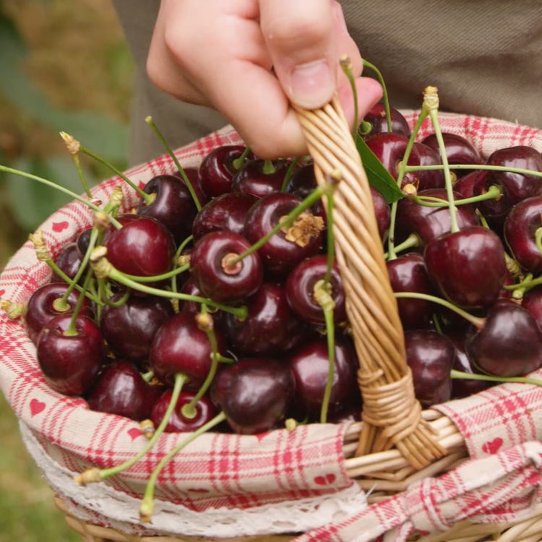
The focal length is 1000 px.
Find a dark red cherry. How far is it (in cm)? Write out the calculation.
Position in the image: (254, 394)
Opposite edges: (218, 405), (293, 381)
Size in the image = √((293 - 218)² + (405 - 381)²) = 79 px
Actual size ≈ 2.6 cm
Distance from the camera = focal length × actual size / size in the image = 1000 × 2.6 / 79 = 32.9 cm
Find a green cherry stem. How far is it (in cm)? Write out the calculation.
Position in the image: (148, 445)
Opposite edges: (83, 484), (187, 377)
Size in the image = √((187 - 83)² + (484 - 377)²) = 149 px
Actual size ≈ 4.6 cm
Distance from the camera = focal length × actual size / size in the image = 1000 × 4.6 / 149 = 30.9 cm
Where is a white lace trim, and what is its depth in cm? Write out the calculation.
Position in the image: (193, 519)
Opposite edges: (48, 482), (363, 508)
Size in the image = √((363 - 48)² + (508 - 482)²) = 316 px
Actual size ≈ 10.6 cm
Distance from the camera = focal length × actual size / size in the image = 1000 × 10.6 / 316 = 33.5 cm
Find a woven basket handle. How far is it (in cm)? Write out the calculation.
Position in the image: (368, 296)
Opposite edges: (325, 105), (415, 467)
Size in the image = √((415 - 325)² + (467 - 105)²) = 373 px
Actual size ≈ 11.4 cm
Distance from the camera = focal length × actual size / size in the image = 1000 × 11.4 / 373 = 30.6 cm
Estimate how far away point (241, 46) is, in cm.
33.9
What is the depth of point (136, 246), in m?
0.361
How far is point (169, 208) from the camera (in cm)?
41.0
